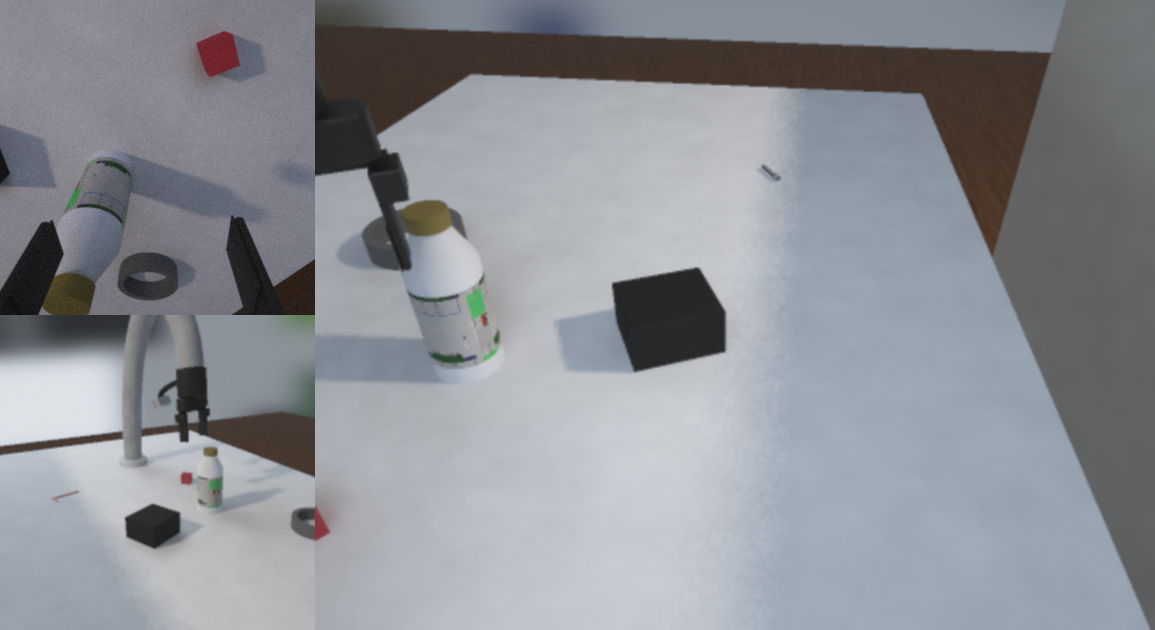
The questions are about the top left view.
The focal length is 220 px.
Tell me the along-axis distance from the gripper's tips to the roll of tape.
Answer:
about 0.150 m
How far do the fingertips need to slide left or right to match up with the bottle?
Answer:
left 0.043 m
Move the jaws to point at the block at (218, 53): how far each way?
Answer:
right 0.054 m, up 0.068 m
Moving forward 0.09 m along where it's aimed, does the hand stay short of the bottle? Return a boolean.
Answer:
false
